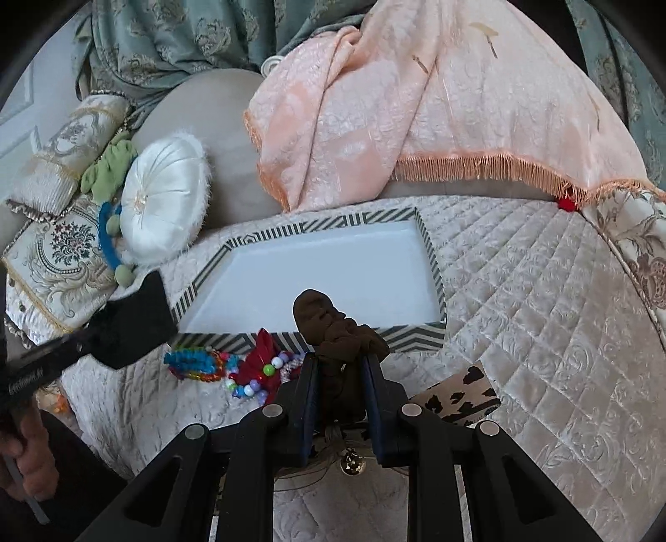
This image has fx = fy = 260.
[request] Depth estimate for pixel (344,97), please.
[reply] 15.8 in.
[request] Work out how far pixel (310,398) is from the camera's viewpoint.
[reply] 3.3 in.
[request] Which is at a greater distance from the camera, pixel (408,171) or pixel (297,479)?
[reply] Pixel (408,171).
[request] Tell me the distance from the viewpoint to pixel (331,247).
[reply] 14.7 in.
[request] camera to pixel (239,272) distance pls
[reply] 15.5 in.
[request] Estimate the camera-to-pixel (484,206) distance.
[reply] 14.9 in.
